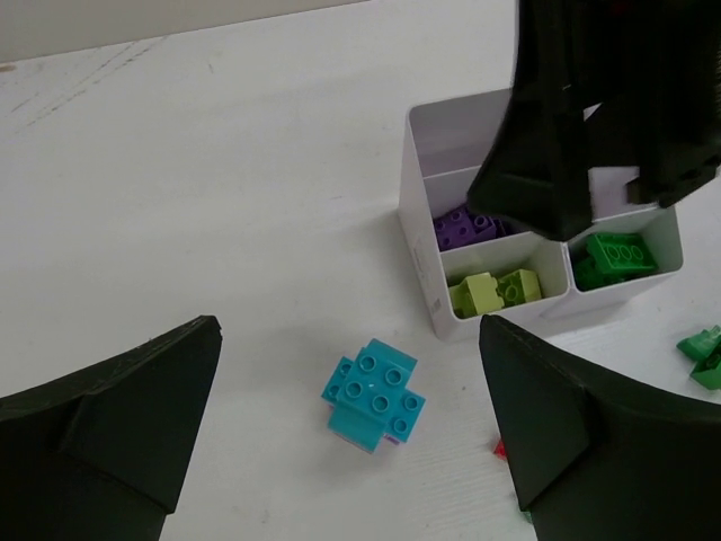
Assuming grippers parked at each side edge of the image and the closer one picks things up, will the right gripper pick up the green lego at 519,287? Yes.
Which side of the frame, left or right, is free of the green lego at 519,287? Left.
